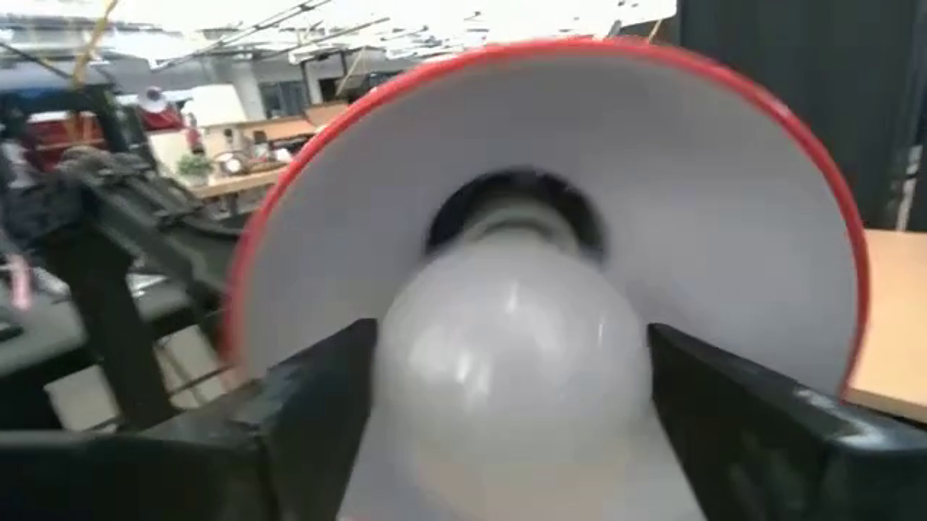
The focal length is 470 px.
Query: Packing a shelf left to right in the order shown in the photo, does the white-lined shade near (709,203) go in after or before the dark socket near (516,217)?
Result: after
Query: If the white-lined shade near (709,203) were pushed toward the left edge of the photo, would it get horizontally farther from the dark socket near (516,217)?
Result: no
